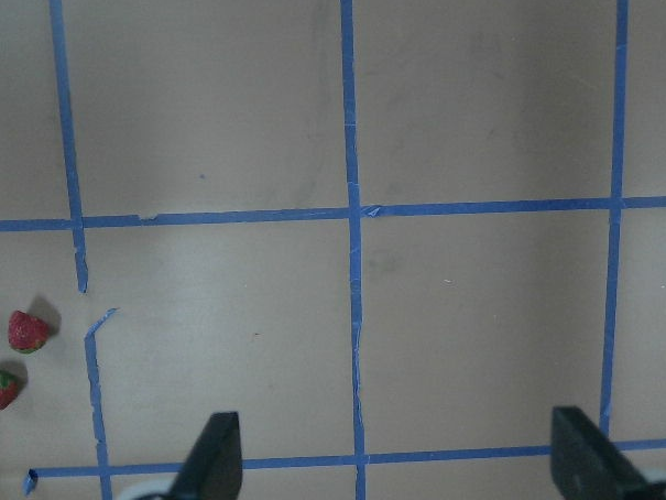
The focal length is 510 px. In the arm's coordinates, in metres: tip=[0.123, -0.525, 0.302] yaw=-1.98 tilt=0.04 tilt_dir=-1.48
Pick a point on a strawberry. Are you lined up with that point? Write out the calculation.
Strawberry: pixel (28, 332)
Where the gripper would land: (358, 274)
Offset right in the picture ≈ -0.282 m
Offset up in the picture ≈ -0.037 m
Picture right, in the arm's axes = (cos(yaw), sin(yaw)) = (cos(-1.98), sin(-1.98)) = (-0.398, -0.917)
Picture up, in the arm's axes = (-sin(yaw), cos(yaw)) = (0.917, -0.398)
Move = offset right × picture right + offset up × picture up = -0.282 × (-0.398, -0.917) + (-0.037) × (0.917, -0.398) = (0.078, 0.273) m
New position = tip + move = (0.123, -0.525) + (0.078, 0.273) = (0.201, -0.252) m
Length of the move = √(0.078² + 0.273²) = 0.284 m
Lined up (within 0.02 m)? 0.284 ≥ 0.02, so no
